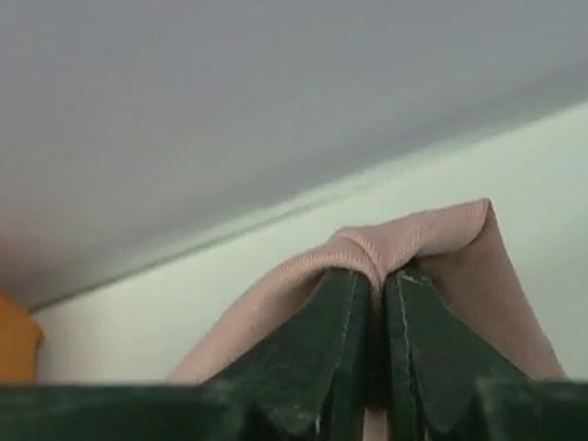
point 35,242 / point 28,11 distance (m): 0.35
point 240,71 / point 49,77 distance (m): 0.16
closer one (point 49,77, point 472,187): point 49,77
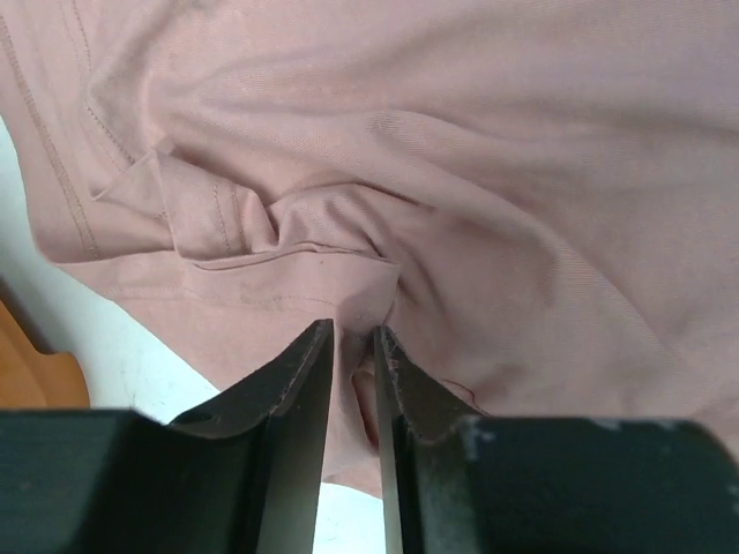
point 412,224 / point 485,376 distance (m): 0.06
point 150,313 / point 728,244 distance (m): 0.22
closer one (point 150,313, point 545,159): point 545,159
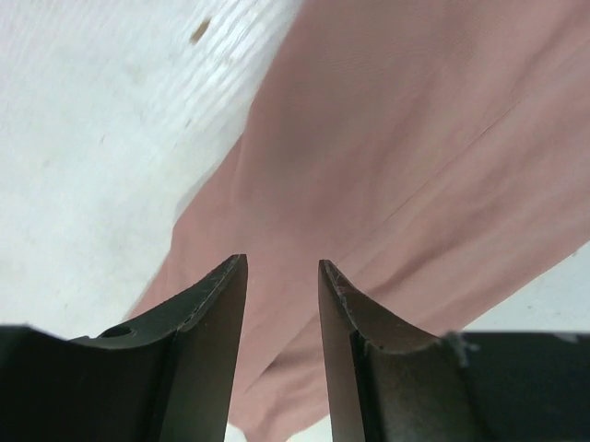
point 511,226 / point 303,265 distance (m): 0.12
point 46,103 / point 536,106 distance (m): 0.24
closer one (point 303,265, point 572,42): point 572,42
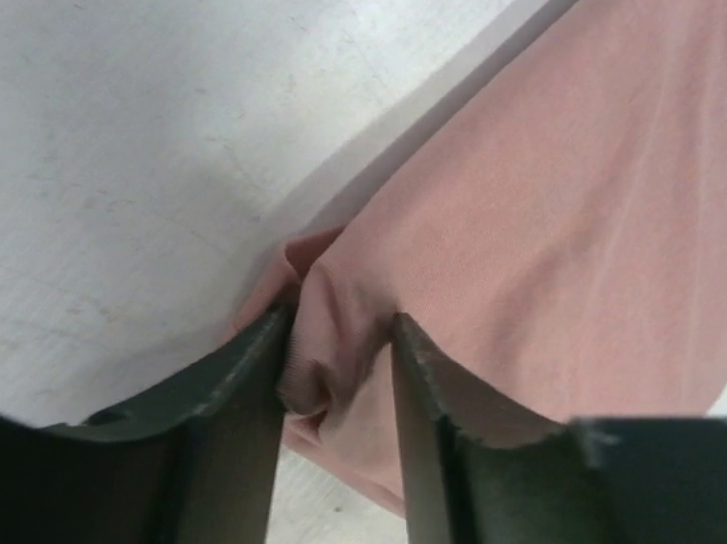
point 322,530 / point 535,229 distance (m): 0.14
point 157,136 / point 312,56 distance (m): 0.04
closer one (point 157,136, point 177,427): point 177,427
